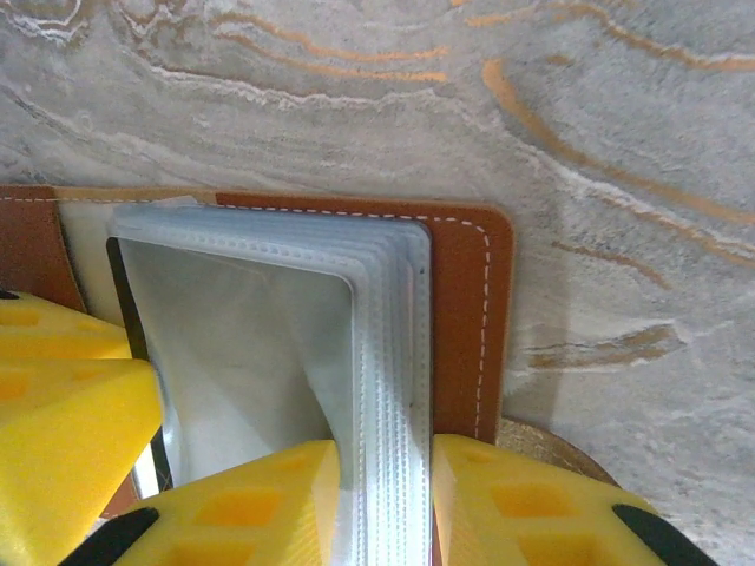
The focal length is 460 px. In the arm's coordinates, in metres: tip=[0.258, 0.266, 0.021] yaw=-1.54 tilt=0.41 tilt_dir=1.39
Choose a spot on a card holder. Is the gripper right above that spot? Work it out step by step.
Card holder: at (310, 341)
Spot straight below the gripper: (384, 457)
Offset right in the image: about -0.011 m
Offset up in the image: about 0.026 m
Image right, in the arm's axes = (cos(yaw), sin(yaw)) = (cos(-1.54), sin(-1.54)) = (0.031, -1.000)
Image up, in the arm's axes = (-sin(yaw), cos(yaw)) = (1.000, 0.031)
Move = offset right * image right + offset up * image up = -0.011 * (0.031, -1.000) + 0.026 * (1.000, 0.031) = (0.026, 0.012) m
New position = tip + move = (0.258, 0.266) + (0.026, 0.012) = (0.284, 0.278) m
Length of the move = sqrt(0.026^2 + 0.012^2) = 0.029 m
Lined up (within 0.02 m)? 0.029 >= 0.02, so no
